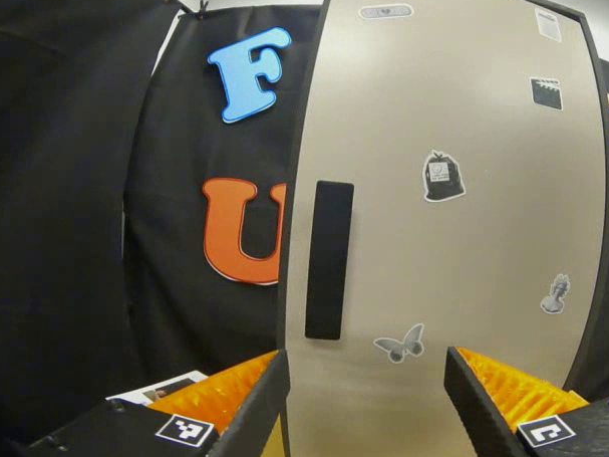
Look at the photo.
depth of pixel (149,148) 85.7 centimeters.
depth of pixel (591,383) 67.4 centimeters.
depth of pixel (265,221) 80.8 centimeters.
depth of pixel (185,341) 84.5 centimeters.
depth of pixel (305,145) 31.3 centimeters.
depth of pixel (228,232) 82.4 centimeters.
